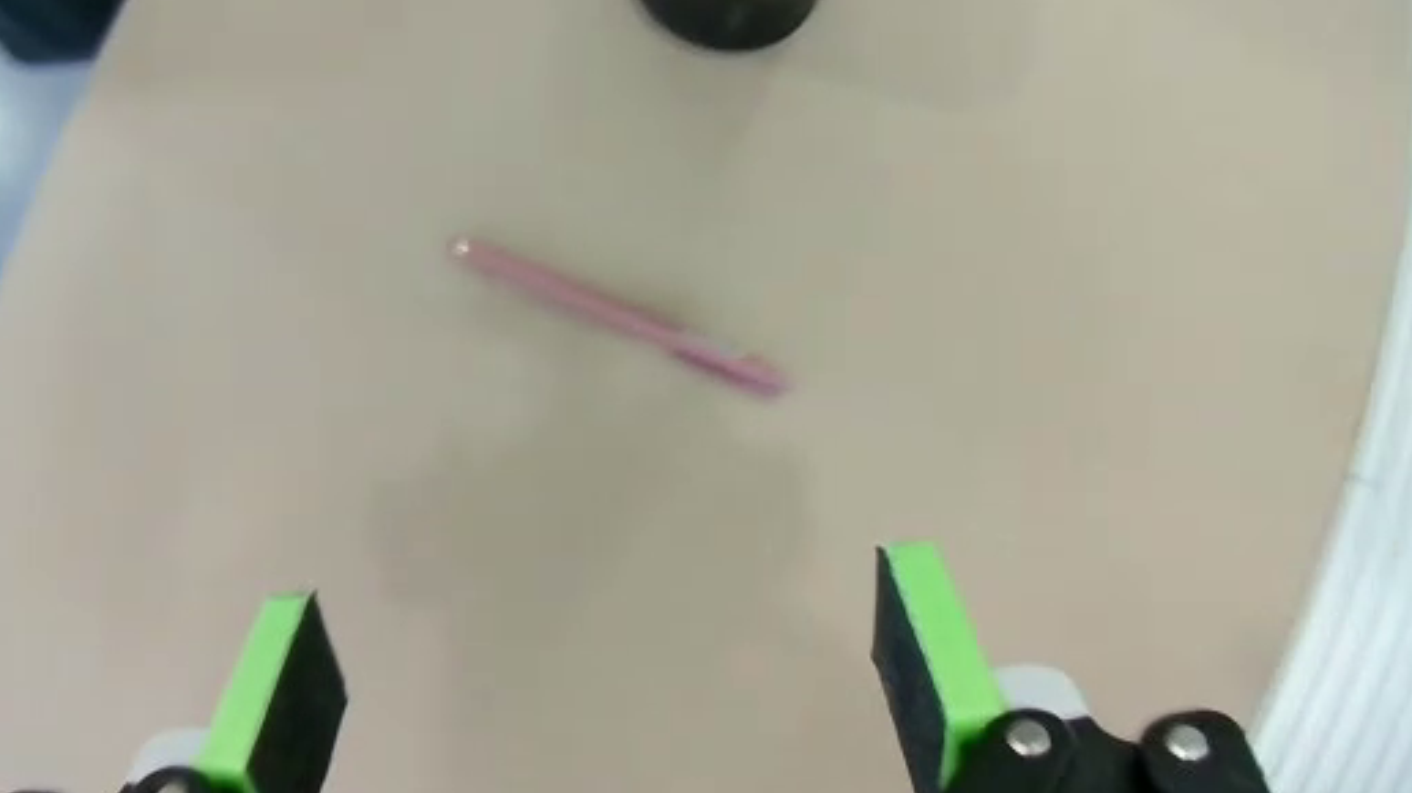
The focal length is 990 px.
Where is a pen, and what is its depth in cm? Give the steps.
Position in the image: (617, 315)
Edge pixels: (451, 243), (785, 387)
Span in pixels = √((785 − 451)² + (387 − 243)²) = 364 px
True span ≈ 14.2 cm
Depth = focal length × true span ÷ span in pixels = 990 × 14.2 ÷ 364 = 38.6 cm
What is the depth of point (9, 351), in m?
0.404
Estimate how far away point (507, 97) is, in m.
0.398
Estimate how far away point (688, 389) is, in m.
0.381
